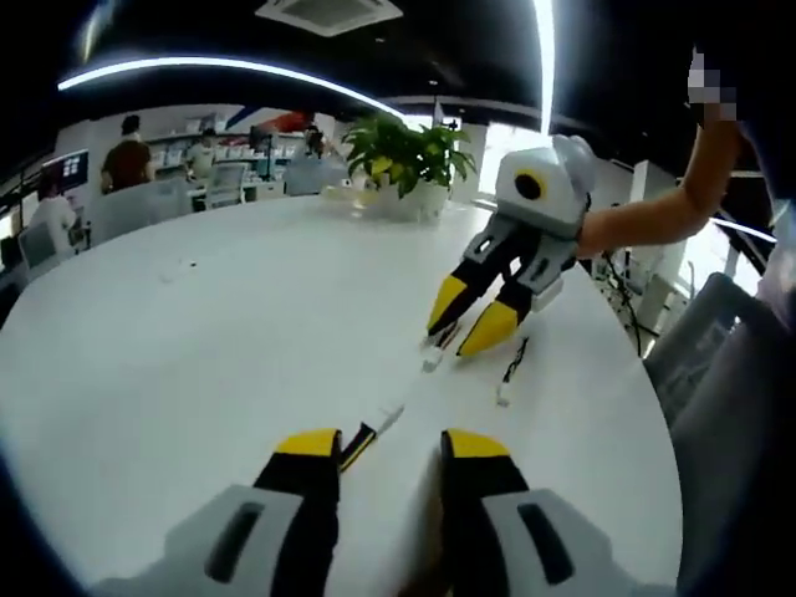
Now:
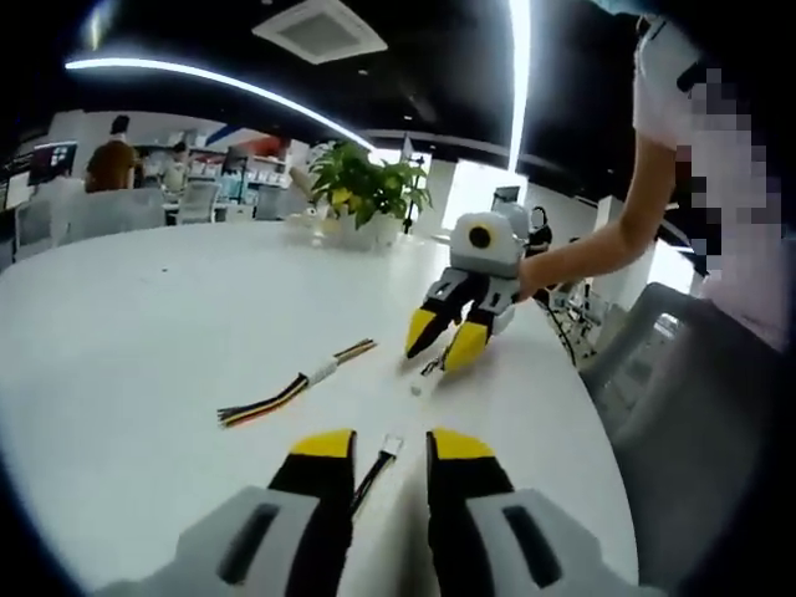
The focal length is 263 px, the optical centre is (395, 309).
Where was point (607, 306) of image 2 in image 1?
[648, 276]
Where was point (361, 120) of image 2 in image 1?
[384, 88]
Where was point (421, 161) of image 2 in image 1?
[453, 125]
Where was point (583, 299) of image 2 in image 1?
[624, 266]
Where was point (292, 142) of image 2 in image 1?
[316, 115]
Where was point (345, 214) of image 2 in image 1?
[386, 184]
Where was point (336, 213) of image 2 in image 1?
[375, 183]
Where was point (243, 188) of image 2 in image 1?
[270, 165]
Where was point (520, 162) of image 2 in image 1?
[553, 123]
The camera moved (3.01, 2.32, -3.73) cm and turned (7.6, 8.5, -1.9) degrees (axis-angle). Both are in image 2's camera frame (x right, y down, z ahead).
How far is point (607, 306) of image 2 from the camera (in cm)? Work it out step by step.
Same point in image 1: (648, 276)
Lens distortion: too large to triangulate
Depth by eye ≈ 245.6 cm
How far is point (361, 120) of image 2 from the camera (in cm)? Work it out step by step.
Same point in image 1: (384, 88)
Lens distortion: too large to triangulate
Depth by eye ≈ 430.1 cm
